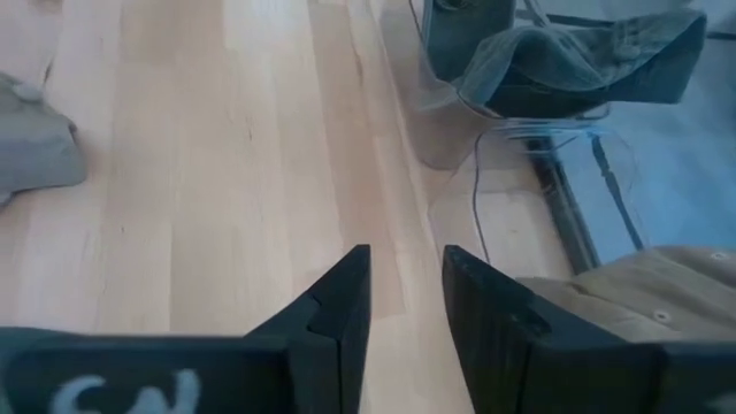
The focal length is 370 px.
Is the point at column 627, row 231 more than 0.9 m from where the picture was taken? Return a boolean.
false
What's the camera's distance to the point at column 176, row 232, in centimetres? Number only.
29.8
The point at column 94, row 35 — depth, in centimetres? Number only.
34.5
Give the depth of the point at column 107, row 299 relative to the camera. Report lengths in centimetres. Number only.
26.7
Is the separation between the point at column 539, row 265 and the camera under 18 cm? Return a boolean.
false
